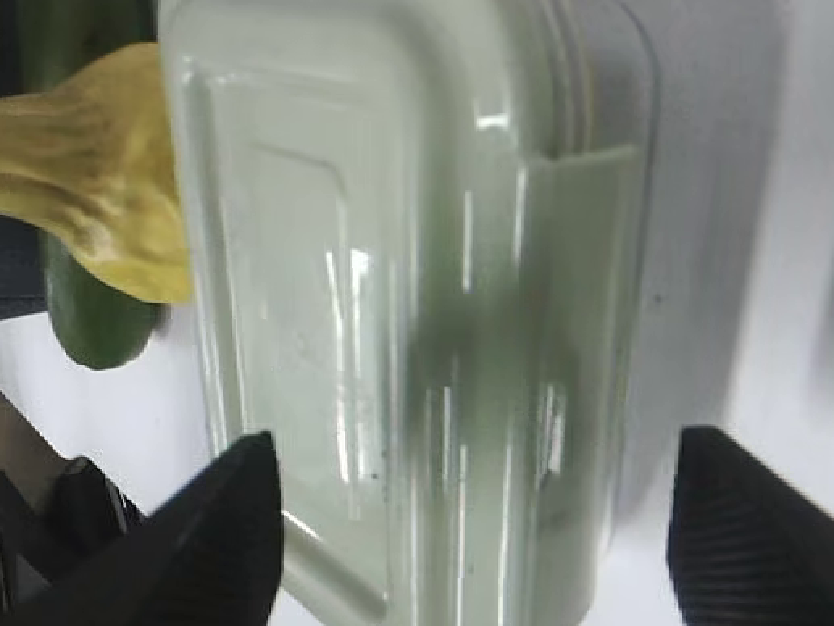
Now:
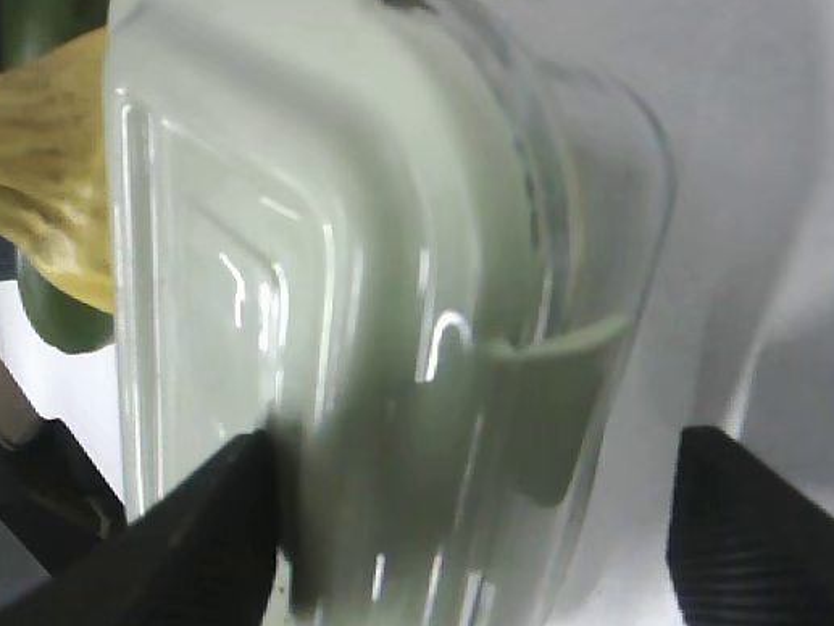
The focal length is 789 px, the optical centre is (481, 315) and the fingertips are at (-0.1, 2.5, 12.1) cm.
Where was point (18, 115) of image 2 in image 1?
[57, 123]
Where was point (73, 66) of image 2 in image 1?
[97, 83]
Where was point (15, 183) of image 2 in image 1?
[58, 180]
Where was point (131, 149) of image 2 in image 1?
[194, 117]
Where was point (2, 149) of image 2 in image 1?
[46, 151]
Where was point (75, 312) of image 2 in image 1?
[110, 312]
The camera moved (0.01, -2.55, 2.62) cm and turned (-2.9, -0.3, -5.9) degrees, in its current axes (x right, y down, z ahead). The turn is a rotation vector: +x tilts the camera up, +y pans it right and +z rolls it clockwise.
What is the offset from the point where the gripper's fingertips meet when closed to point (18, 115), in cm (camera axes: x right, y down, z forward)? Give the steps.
Match in image 1: (57, 123)
Lens distortion: small
Without the rotation = (57, 123) rotated by (2.9, 0.3, 5.9) degrees = (80, 38)
Parallax in y = 38 - 115 = -77 px
Pixels from centre = 38 - 315 = -277 px
Depth = (focal length * move down - pixels from centre * move ahead) / parallax = (789 * (-2.55) - (-277) * 2.62) / (-77) = (-2011.95 - (-725.74)) / (-77) = -1286.21 / (-77) = 16.7 cm
Right of the camera = (x - centre x) * depth / focal length = (18 - 481) * 16.7 / 789 = -9.8 cm
Down from the camera = (y - centre y) * depth / focal length = (115 - 315) * 16.7 / 789 = -4.2 cm
Offset = (right, down, depth) - fingertips = (-9.8, -4.2, 16.7) - (-0.1, 2.5, 12.1) = (-9.7, -6.7, 4.6) cm
If I closed now, would that point be between the fingertips? no
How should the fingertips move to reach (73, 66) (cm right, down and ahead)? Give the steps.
Match in image 1: (97, 83)
Lens distortion: small
Without the rotation = (97, 83) rotated by (2.9, 0.3, 5.9) degrees = (124, 1)
Parallax in y = 1 - 66 = -65 px
Pixels from centre = 1 - 315 = -314 px
Depth = (focal length * move down - pixels from centre * move ahead) / parallax = (789 * (-2.55) - (-314) * 2.62) / (-65) = (-2011.95 - (-822.68)) / (-65) = -1189.27 / (-65) = 18.3 cm
Right of the camera = (x - centre x) * depth / focal length = (73 - 481) * 18.3 / 789 = -9.5 cm
Down from the camera = (y - centre y) * depth / focal length = (66 - 315) * 18.3 / 789 = -5.8 cm
Offset = (right, down, depth) - fingertips = (-9.5, -5.8, 18.3) - (-0.1, 2.5, 12.1) = (-9.4, -8.3, 6.2) cm
If I closed now, would that point be between the fingertips? no
